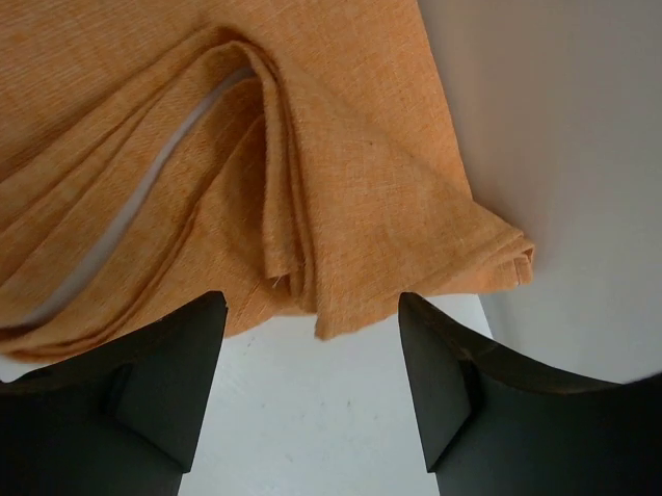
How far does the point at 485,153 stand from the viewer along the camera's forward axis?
0.378 metres

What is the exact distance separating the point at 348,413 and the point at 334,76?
0.819ft

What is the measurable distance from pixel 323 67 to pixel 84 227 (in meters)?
0.174

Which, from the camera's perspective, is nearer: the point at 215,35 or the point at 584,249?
the point at 215,35

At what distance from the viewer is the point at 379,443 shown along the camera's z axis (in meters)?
0.349

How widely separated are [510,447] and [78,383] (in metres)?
0.069

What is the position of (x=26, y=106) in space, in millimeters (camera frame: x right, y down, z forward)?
(-120, -56, 160)

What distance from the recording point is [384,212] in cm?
25.4

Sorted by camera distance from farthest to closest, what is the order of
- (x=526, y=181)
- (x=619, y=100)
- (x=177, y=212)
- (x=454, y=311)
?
(x=454, y=311)
(x=526, y=181)
(x=619, y=100)
(x=177, y=212)

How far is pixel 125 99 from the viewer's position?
0.584 feet

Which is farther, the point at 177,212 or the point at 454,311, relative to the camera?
the point at 454,311

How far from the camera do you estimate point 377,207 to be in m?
0.249

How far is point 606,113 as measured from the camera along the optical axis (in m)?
0.293

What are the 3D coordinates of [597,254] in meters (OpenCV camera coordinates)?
(0.252, 0.006, 0.380)

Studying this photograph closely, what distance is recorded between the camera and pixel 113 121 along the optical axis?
17.6cm

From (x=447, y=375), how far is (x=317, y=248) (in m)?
0.114

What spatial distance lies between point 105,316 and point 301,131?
0.120 meters

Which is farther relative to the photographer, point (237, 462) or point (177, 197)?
point (237, 462)

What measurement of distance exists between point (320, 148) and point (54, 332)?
14.1 cm

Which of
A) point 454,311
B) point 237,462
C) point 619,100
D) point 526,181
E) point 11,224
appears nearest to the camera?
point 11,224

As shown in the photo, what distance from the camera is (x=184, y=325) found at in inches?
4.15

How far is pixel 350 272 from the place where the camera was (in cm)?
21.3

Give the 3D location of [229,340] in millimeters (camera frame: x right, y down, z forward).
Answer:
(-60, 54, 237)
